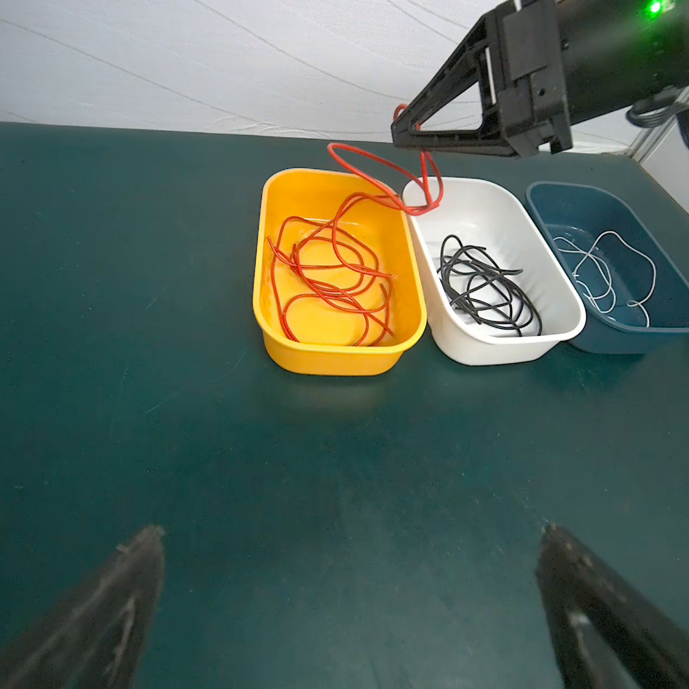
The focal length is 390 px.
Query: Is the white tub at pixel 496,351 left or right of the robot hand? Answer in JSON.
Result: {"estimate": "right"}
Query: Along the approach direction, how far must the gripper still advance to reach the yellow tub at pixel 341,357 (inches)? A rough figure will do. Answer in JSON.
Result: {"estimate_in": 9}
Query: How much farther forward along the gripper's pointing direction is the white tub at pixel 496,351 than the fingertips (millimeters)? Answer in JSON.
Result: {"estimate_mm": 276}
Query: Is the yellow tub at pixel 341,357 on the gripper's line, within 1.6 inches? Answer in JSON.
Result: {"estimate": false}
